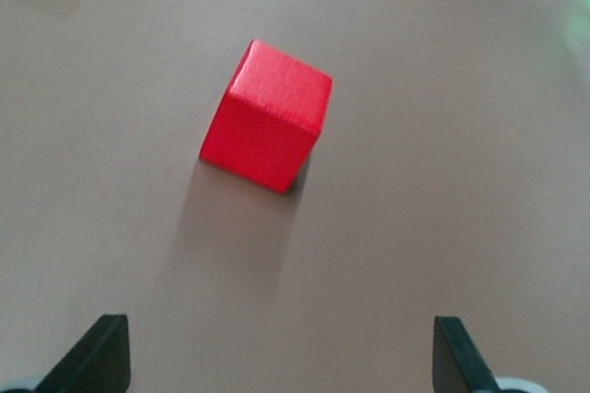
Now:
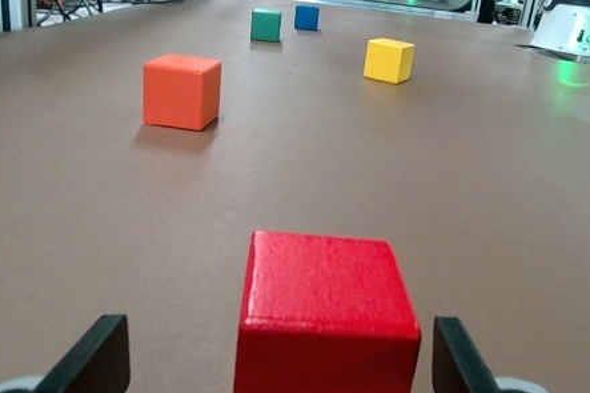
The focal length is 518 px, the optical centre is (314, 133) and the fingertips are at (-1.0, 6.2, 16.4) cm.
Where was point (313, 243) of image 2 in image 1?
[286, 60]
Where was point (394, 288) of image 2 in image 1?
[320, 104]
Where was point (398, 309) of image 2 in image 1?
[315, 115]
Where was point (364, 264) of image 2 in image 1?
[310, 85]
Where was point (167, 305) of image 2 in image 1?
[184, 62]
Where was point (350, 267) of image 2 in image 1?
[301, 83]
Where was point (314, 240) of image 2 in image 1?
[288, 59]
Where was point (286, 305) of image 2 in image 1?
[255, 89]
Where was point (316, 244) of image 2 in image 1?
[287, 62]
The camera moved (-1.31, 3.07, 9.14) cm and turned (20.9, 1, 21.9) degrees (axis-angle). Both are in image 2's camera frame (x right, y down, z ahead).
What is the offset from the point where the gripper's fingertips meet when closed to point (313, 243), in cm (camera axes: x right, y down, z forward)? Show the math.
In image 1: (286, 60)
Lens distortion: small
Without the rotation = (286, 60) rotated by (-20.9, -1, -21.9) degrees = (287, 265)
Shift in x = 287 - 313 = -26 px
Pixels from centre = 287 - 314 = -27 px
Depth = (focal length * move right - pixels from centre * move ahead) / shift = (518 * (-1.31) - (-27) * 9.14) / (-26) = (-678.58 - (-246.78)) / (-26) = -431.8 / (-26) = 16.6 cm
Right of the camera = (x - centre x) * depth / focal length = (313 - 314) * 16.6 / 518 = 0.0 cm
Down from the camera = (y - centre y) * depth / focal length = (243 - 133) * 16.6 / 518 = 3.5 cm
From the fingertips = (right, down, depth) - fingertips = (0.0, 3.5, 16.6) - (-1.0, 6.2, 16.4) = (1.0, -2.7, 0.2) cm
If I closed now, would that point be between the fingertips? no
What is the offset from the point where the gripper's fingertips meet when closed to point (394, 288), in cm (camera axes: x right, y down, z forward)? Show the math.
In image 1: (320, 104)
Lens distortion: small
Without the rotation = (320, 104) rotated by (-20.9, -1, -21.9) degrees = (337, 295)
Shift in x = 337 - 394 = -57 px
Pixels from centre = 337 - 314 = 23 px
Depth = (focal length * move right - pixels from centre * move ahead) / shift = (518 * (-1.31) - 23 * 9.14) / (-57) = (-678.58 - 210.22) / (-57) = -888.8 / (-57) = 15.6 cm
Right of the camera = (x - centre x) * depth / focal length = (394 - 314) * 15.6 / 518 = 2.4 cm
Down from the camera = (y - centre y) * depth / focal length = (288 - 133) * 15.6 / 518 = 4.7 cm
From the fingertips = (right, down, depth) - fingertips = (2.4, 4.7, 15.6) - (-1.0, 6.2, 16.4) = (3.4, -1.5, -0.8) cm
If I closed now, would that point be between the fingertips? maybe
